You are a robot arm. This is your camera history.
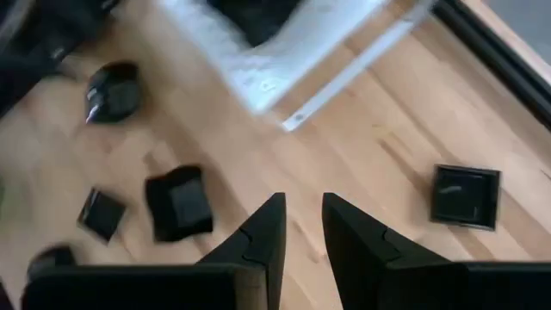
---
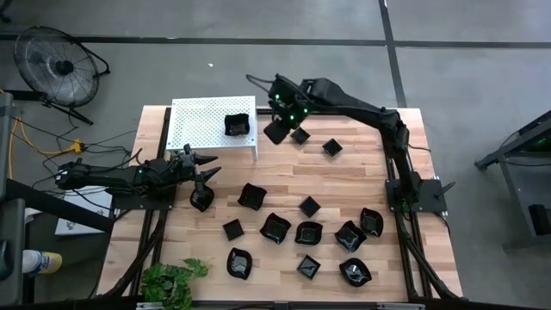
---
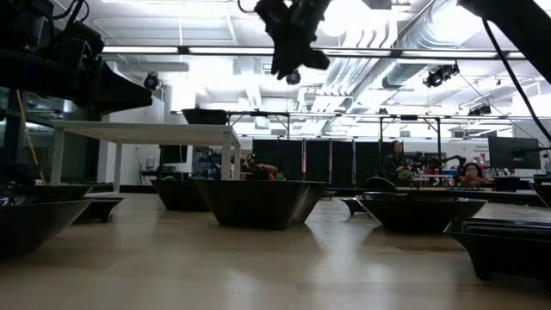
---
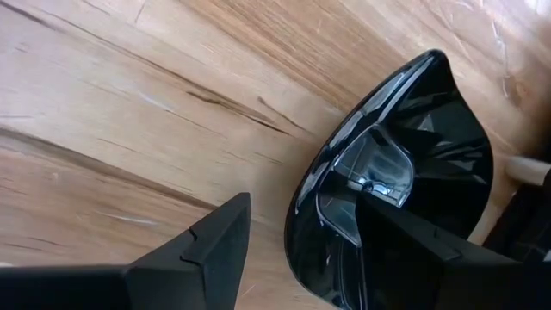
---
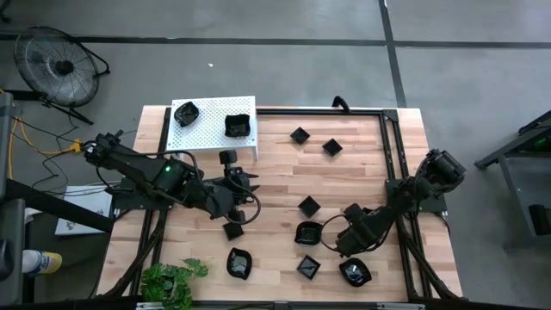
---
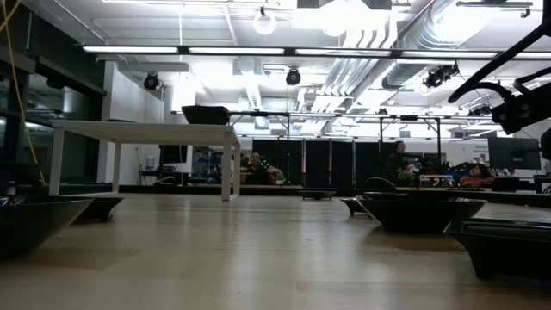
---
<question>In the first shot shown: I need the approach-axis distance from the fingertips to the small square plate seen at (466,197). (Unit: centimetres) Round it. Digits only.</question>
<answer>16</answer>
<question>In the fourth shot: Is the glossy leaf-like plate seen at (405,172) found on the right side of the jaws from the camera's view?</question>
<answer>Yep</answer>
